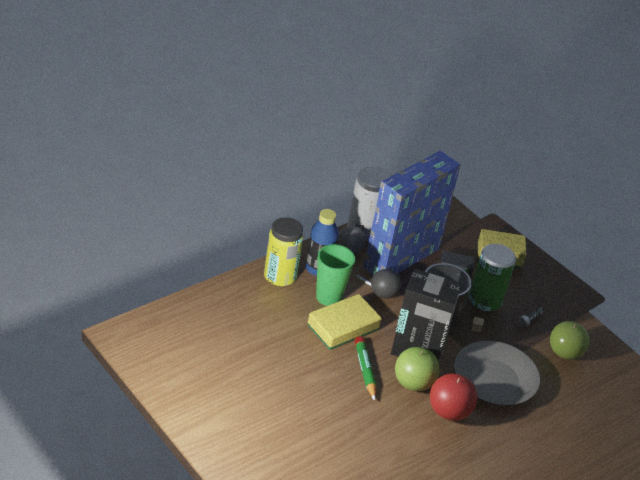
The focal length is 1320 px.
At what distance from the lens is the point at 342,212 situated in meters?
3.804

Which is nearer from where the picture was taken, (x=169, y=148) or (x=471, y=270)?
(x=471, y=270)

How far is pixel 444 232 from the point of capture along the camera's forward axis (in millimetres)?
2693

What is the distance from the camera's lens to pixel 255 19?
451.9 centimetres

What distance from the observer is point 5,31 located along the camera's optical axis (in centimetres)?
426.9

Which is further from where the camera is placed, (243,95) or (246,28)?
(246,28)

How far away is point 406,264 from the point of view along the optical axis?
2.583m

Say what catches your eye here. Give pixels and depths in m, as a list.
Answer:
- jar (283, 251): 2.445 m
- marker (365, 365): 2.358 m

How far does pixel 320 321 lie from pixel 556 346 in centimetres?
43.7

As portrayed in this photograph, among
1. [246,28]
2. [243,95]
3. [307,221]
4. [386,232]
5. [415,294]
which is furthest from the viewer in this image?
[246,28]

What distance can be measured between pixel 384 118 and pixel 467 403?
2.026 m

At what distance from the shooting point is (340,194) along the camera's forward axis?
3.864 metres

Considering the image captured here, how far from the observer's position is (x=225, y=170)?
12.725 ft

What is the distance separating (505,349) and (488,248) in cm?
19.3

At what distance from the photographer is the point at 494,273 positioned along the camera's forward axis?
2.462 meters

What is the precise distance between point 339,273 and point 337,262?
0.065m

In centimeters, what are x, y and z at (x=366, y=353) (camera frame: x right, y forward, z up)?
(8.4, 238.1, -20.4)

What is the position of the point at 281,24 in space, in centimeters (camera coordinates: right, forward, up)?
(-13.1, 451.7, 73.5)
